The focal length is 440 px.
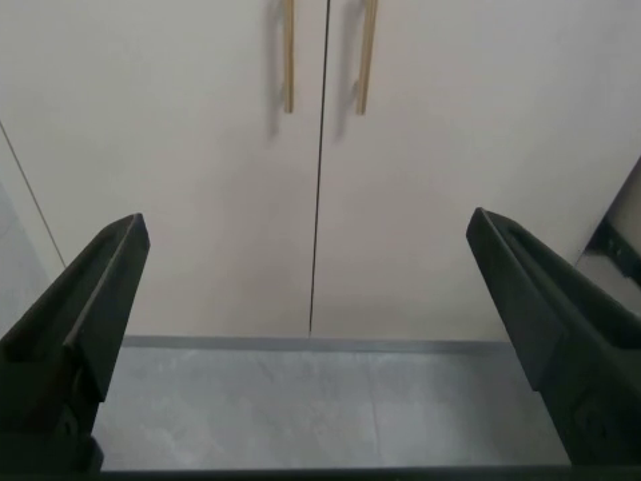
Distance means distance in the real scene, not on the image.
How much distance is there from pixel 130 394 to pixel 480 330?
2.231 feet

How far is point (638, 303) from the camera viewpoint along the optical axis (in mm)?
743

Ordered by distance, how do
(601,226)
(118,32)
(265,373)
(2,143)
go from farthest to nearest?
1. (265,373)
2. (601,226)
3. (2,143)
4. (118,32)

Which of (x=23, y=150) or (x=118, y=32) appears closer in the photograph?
(x=118, y=32)

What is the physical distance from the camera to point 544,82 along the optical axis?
0.512m

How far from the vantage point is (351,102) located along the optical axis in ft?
1.687

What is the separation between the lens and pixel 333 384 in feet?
2.853

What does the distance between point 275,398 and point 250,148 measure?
0.516 meters

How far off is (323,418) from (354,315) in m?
0.214

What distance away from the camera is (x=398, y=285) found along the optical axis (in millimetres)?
725

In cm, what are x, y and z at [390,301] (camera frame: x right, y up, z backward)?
(11.8, -10.4, -75.3)

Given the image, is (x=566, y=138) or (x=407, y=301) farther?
(x=407, y=301)

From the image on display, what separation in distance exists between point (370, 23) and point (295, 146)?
0.170 metres

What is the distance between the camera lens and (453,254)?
2.242ft

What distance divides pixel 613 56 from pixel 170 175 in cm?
53.4

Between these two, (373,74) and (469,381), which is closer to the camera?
(373,74)

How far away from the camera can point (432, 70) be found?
494mm

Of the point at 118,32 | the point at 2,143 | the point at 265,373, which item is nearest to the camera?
the point at 118,32

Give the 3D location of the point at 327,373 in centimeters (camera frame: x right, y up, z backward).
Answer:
(1.3, -27.2, -88.6)

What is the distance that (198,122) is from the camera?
0.518m

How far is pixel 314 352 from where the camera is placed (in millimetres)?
920

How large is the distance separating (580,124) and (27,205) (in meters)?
0.741

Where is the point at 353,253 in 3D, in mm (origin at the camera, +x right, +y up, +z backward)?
(48, -20, -674)
